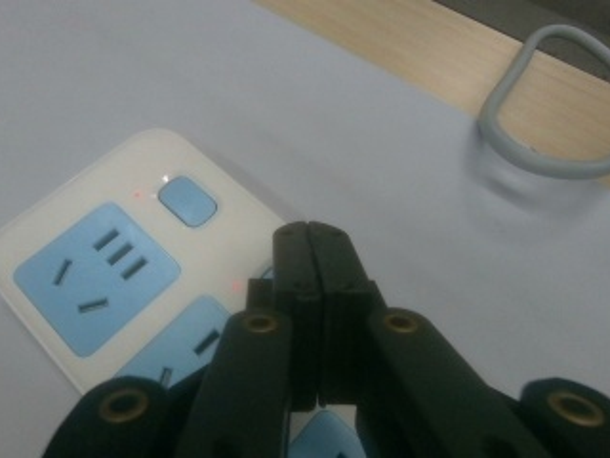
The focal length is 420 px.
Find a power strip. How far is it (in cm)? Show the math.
Position in the image: (121, 266)
Opposite edges: (42, 346), (238, 185)
Size in the image = √((238 − 42)² + (346 − 185)²) = 254 px
True size ≈ 6.9 cm
Distance from the camera = focal length × true size ÷ size in the image = 420 × 6.9 ÷ 254 = 11.4 cm
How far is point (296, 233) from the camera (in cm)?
11.0
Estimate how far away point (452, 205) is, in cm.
16.5
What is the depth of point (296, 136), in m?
0.176
